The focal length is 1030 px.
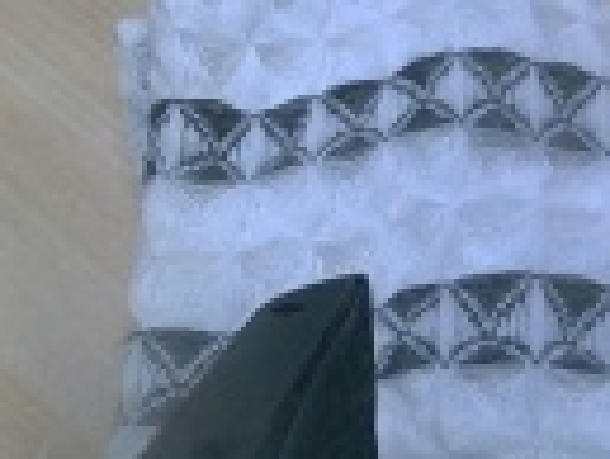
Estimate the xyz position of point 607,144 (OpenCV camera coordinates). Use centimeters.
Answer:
(4.1, -1.2, 13.7)

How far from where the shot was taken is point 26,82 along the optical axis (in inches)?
7.80

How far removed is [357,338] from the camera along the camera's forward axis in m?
0.090

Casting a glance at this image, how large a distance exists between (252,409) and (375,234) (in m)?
0.063

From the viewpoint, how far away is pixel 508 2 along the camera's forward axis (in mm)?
147

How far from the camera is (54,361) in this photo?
0.162 meters

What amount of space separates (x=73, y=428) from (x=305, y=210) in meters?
0.046

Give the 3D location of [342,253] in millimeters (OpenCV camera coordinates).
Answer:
(5, 3, 136)

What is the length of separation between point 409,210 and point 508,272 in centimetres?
1.6

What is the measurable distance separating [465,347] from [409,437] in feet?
0.043

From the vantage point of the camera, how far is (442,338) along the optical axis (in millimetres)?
120

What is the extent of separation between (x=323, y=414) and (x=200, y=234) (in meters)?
0.066

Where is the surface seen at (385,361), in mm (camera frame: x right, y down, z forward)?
(10, 16, 122)

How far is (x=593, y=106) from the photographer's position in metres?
0.140

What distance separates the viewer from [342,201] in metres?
0.139

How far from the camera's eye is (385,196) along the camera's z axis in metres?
0.136

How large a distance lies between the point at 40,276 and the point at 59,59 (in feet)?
0.154

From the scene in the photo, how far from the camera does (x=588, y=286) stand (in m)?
0.123
